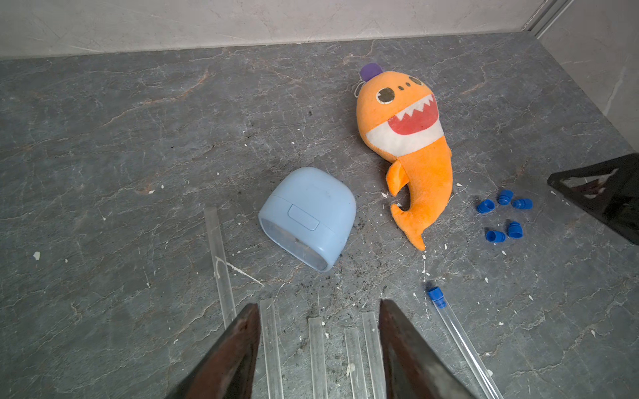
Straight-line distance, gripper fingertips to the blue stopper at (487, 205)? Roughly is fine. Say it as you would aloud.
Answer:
three hundred thirty-nine millimetres
